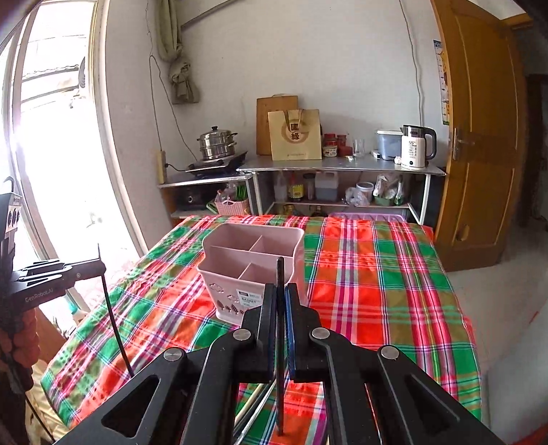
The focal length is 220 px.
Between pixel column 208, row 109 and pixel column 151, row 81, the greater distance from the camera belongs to pixel column 208, row 109.
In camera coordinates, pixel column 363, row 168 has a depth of 3 feet.
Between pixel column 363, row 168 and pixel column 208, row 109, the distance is 4 feet.
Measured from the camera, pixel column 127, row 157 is 4 feet away.
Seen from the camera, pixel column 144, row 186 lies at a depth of 4 feet.
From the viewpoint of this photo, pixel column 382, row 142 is 4 feet away.
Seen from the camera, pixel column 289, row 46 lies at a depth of 4 feet.
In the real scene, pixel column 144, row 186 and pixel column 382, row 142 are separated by 5 feet, point to point.
